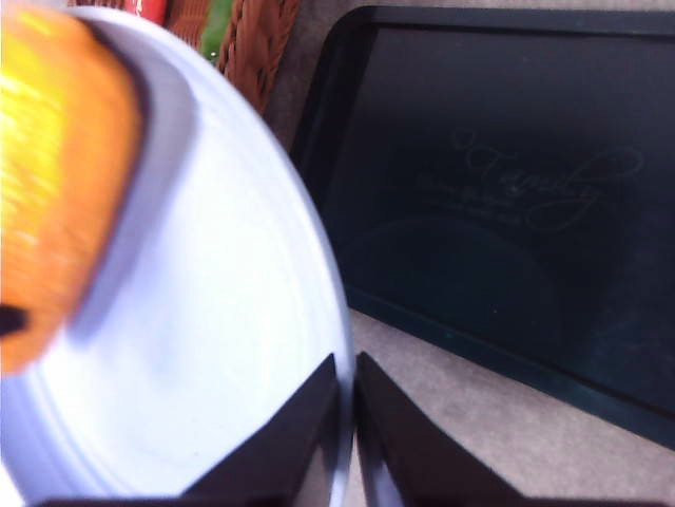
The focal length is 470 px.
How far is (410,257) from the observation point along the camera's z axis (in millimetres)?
242

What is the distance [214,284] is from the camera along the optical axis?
15.2 centimetres

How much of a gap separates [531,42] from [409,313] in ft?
0.460

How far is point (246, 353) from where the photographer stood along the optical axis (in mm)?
148

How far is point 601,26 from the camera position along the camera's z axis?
20.6cm

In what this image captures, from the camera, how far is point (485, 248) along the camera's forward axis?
22.2cm

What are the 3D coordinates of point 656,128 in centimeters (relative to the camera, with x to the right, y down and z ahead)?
(12.5, -5.0, 19.2)

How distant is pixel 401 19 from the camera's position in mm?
262

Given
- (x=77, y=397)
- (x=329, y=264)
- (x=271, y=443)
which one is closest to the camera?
(x=271, y=443)

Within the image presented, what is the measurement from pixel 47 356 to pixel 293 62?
218 millimetres

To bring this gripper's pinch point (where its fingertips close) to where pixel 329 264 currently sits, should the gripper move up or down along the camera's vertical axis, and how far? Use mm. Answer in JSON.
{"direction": "up", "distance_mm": 27}

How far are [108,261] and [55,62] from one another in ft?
0.231

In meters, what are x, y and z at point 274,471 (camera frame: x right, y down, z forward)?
(-0.010, 0.032, 0.070)

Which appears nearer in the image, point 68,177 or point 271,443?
point 271,443

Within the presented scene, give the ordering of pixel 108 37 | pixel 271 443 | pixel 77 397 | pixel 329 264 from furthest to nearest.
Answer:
pixel 77 397
pixel 108 37
pixel 329 264
pixel 271 443

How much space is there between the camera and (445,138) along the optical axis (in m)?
0.240

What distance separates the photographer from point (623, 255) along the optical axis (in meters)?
0.192

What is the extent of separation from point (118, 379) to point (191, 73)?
0.116 metres

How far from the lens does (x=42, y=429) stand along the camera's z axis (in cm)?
18.6

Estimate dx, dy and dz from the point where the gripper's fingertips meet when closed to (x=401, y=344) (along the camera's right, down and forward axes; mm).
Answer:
(27, 18, 119)

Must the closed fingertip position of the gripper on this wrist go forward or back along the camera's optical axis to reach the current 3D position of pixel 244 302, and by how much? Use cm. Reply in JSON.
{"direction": "forward", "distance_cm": 2.4}

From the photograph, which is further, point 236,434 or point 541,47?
point 541,47

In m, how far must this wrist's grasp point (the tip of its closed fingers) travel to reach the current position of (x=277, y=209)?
0.048

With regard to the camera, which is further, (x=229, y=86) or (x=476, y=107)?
(x=476, y=107)

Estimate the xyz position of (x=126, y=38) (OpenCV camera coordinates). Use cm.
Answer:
(-6.3, -6.1, 13.6)

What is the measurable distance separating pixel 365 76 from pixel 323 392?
21.9 cm

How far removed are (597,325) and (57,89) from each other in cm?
20.7
